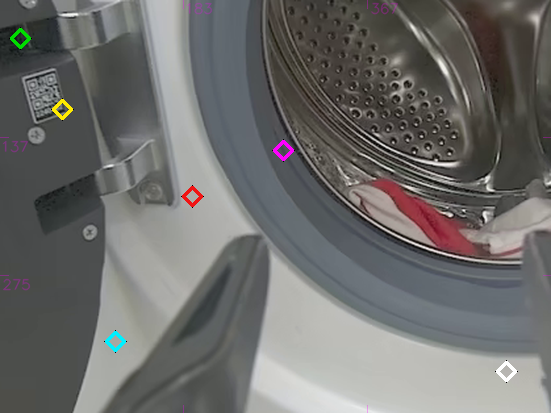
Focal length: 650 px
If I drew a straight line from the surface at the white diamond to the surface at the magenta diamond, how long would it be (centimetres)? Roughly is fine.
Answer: 20 cm.
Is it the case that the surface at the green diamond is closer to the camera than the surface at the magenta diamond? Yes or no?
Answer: Yes.
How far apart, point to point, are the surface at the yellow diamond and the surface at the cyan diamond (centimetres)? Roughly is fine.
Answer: 17 cm.
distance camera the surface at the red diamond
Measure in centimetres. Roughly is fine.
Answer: 39 cm.
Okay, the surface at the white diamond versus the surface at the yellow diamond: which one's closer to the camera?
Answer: The surface at the yellow diamond.
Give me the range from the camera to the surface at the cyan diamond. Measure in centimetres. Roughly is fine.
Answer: 43 cm.
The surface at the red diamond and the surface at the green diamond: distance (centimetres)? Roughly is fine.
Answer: 13 cm.
